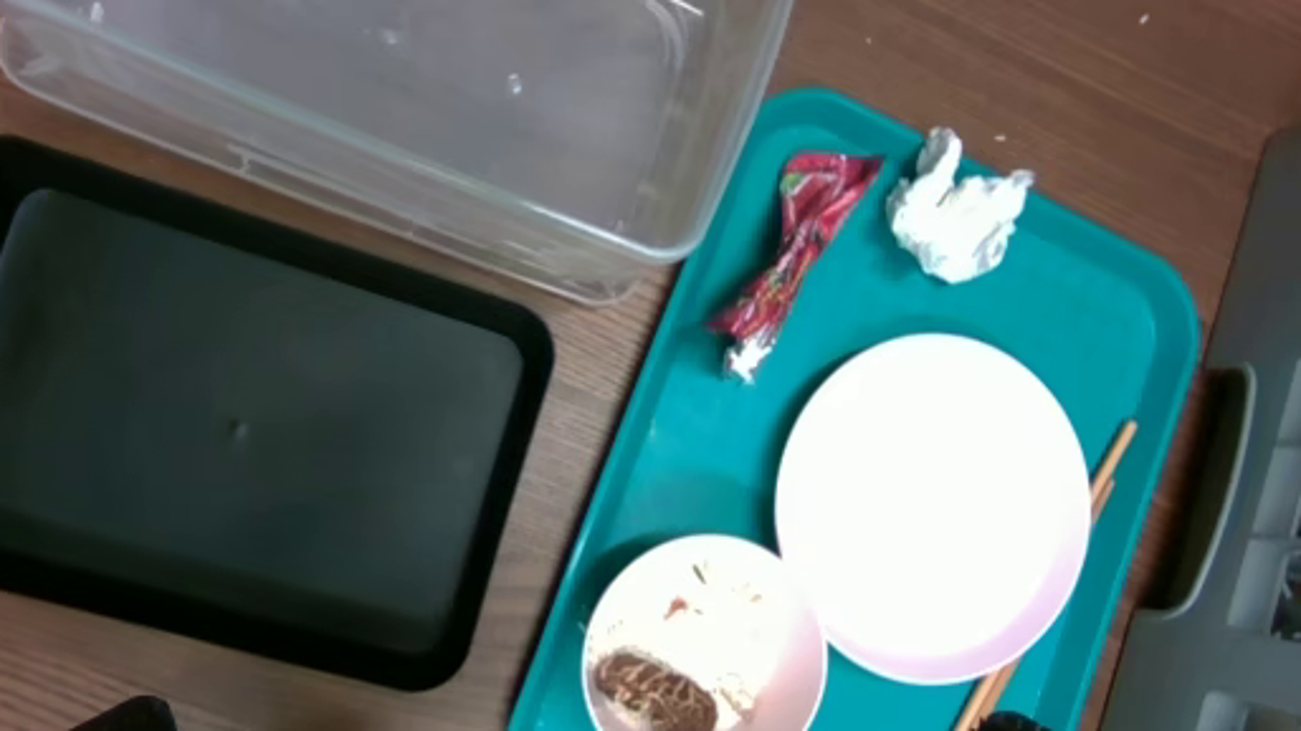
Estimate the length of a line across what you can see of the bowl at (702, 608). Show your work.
Physical size ≈ 11.7 cm
Opposite edges: (597, 727), (804, 604)
Size in pixels = sqrt((804 - 597)^2 + (727 - 604)^2) = 241 px
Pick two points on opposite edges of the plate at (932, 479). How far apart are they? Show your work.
Physical size ≈ 18.6 cm
Opposite edges: (853, 360), (1018, 653)
Size in pixels = sqrt((1018 - 853)^2 + (653 - 360)^2) = 336 px
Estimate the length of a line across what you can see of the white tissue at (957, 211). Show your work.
Physical size ≈ 6.4 cm
Opposite edges: (902, 182), (1007, 238)
Size in pixels = sqrt((1007 - 902)^2 + (238 - 182)^2) = 119 px
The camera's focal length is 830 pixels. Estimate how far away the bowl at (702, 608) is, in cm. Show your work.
Distance = focal length * physical size / size in pixels = 830 * 11.7 / 241 = 40.3 cm
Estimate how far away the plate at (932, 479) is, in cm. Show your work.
Distance = focal length * physical size / size in pixels = 830 * 18.6 / 336 = 45.9 cm
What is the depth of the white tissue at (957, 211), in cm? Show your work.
Distance = focal length * physical size / size in pixels = 830 * 6.4 / 119 = 44.6 cm
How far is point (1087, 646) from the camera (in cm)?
46.3
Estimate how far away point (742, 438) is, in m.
0.44
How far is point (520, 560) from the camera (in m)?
0.42
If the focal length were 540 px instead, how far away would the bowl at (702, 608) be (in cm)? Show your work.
Distance = focal length * physical size / size in pixels = 540 * 11.7 / 241 = 26.2 cm
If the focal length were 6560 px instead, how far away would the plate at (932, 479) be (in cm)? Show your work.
Distance = focal length * physical size / size in pixels = 6560 * 18.6 / 336 = 363.1 cm
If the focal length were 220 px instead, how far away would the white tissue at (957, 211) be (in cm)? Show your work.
Distance = focal length * physical size / size in pixels = 220 * 6.4 / 119 = 11.8 cm
